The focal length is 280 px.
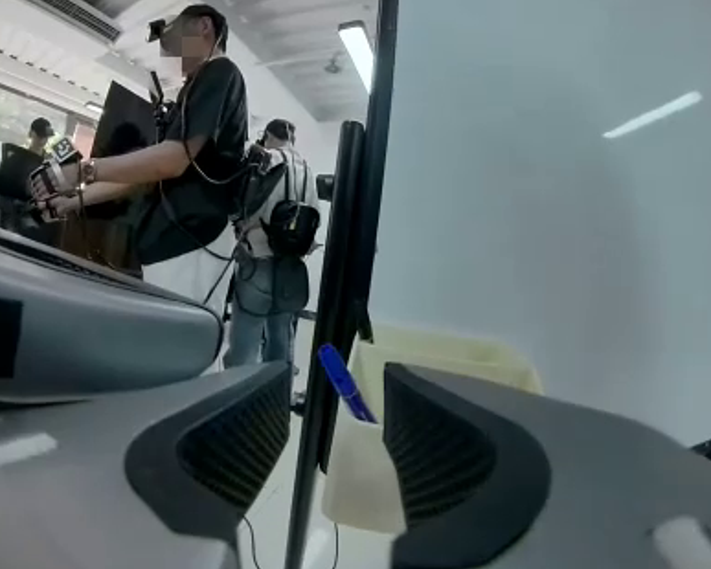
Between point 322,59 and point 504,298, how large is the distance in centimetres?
280.8

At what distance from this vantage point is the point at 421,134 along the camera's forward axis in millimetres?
214

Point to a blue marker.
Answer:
[344, 384]

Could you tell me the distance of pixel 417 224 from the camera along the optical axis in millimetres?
223

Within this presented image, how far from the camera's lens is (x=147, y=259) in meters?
0.628

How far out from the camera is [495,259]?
219 mm

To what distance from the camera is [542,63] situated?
19.0 centimetres

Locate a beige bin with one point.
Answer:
[460, 358]

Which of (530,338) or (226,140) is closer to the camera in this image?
(530,338)

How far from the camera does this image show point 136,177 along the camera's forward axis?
0.513 meters

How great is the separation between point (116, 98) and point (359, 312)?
1581 millimetres

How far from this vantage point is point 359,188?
220mm

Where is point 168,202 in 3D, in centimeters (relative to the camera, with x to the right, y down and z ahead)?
(-47.5, -19.2, 59.1)

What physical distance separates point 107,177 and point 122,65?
3.226m

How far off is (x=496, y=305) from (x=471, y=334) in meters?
0.032

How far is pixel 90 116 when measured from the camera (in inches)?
94.11

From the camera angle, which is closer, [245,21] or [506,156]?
[506,156]

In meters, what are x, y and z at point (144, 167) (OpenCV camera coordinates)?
(-0.500, -0.257, 0.509)

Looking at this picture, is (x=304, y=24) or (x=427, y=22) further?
(x=304, y=24)
